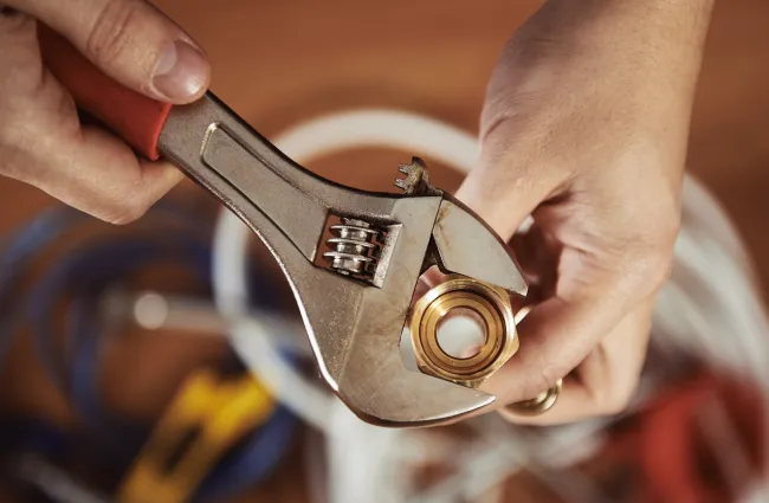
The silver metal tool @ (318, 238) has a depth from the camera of 0.33 m.
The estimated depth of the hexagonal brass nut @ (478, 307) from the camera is 0.32 m.
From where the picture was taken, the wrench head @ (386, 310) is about 0.32 m away.
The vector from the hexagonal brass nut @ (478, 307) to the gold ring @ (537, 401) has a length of 0.06 m.
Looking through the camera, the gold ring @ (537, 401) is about 0.37 m away.
